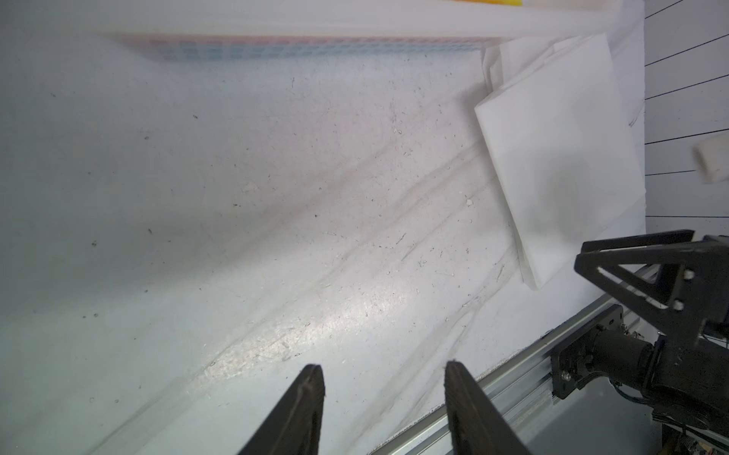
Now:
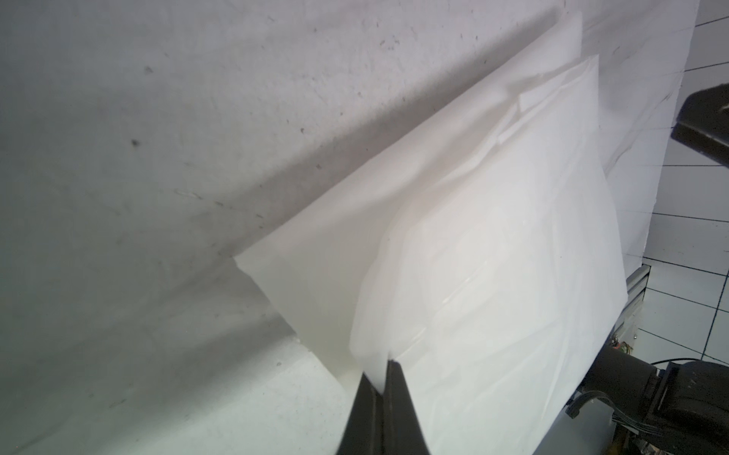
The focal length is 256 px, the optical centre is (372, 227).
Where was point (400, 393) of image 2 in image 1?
on the gripper
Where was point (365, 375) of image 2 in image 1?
moved
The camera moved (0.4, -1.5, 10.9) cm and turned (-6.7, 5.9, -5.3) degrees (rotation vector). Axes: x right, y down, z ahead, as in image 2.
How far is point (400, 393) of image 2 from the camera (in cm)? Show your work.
Match in image 1: it moves with the camera, so can't triangulate
Estimated depth ~ 7.5 cm
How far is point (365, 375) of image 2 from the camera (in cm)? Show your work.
Match in image 1: it moved, so can't triangulate
Estimated depth ~ 8.6 cm
